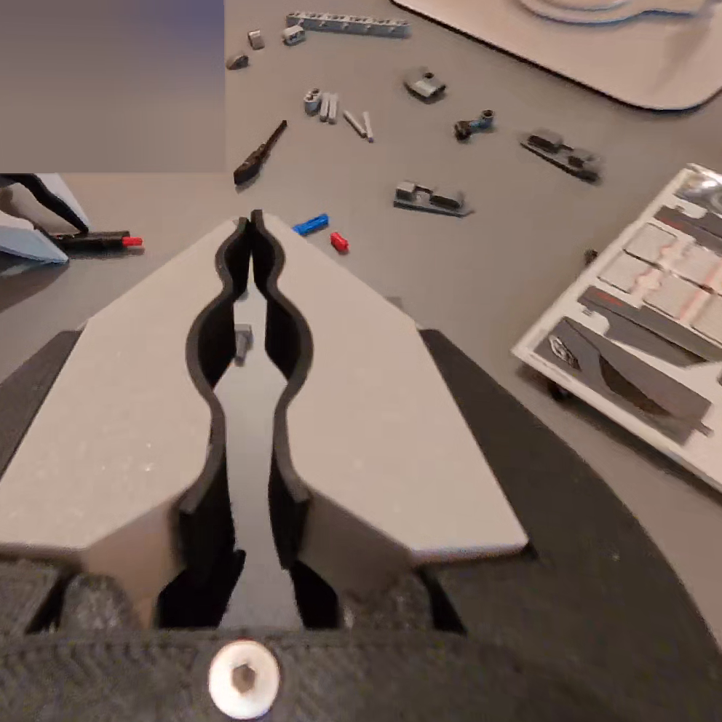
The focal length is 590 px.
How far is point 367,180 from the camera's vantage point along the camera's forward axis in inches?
12.10

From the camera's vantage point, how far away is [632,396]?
24.2 cm

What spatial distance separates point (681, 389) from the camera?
24.5 cm

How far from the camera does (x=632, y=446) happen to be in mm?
241

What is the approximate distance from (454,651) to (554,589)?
1.6 centimetres

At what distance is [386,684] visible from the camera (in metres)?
0.055

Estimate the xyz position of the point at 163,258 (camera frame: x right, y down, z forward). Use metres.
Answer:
(-0.100, -0.053, 0.275)

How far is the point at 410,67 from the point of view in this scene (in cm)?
36.3

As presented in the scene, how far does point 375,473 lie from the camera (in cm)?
7.6

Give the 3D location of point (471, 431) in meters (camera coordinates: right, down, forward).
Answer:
(0.013, 0.008, 0.084)

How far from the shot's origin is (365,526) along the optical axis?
71 mm

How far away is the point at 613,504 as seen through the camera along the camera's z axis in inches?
3.10

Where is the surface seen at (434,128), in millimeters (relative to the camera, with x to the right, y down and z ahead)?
(39, -135, 331)
